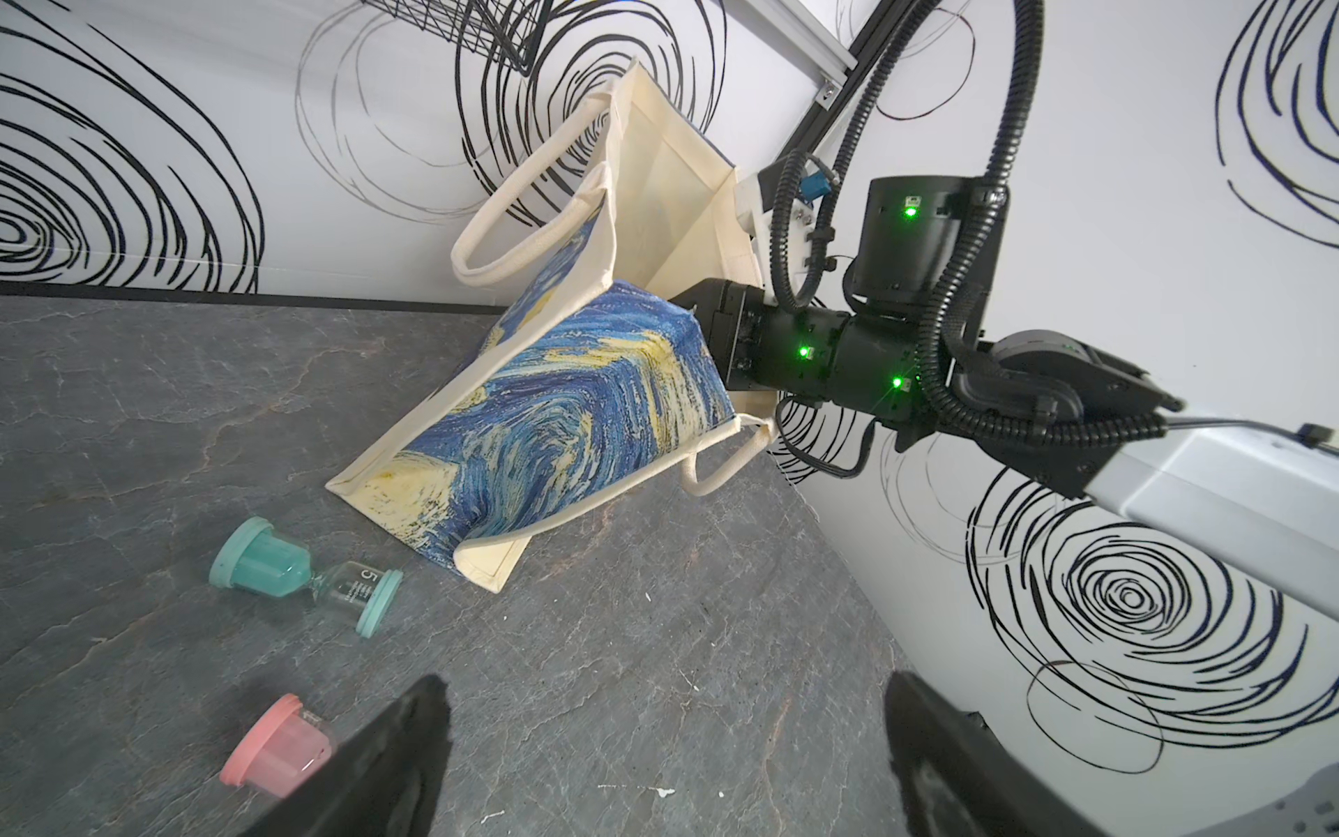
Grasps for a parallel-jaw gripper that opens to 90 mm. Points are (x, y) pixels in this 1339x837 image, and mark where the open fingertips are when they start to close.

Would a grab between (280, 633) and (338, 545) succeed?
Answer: Yes

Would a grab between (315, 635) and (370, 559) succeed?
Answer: Yes

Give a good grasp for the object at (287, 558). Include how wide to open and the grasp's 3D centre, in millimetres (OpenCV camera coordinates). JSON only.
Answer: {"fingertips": [[291, 619], [333, 557]], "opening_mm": 45, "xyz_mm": [-245, 107, 326]}

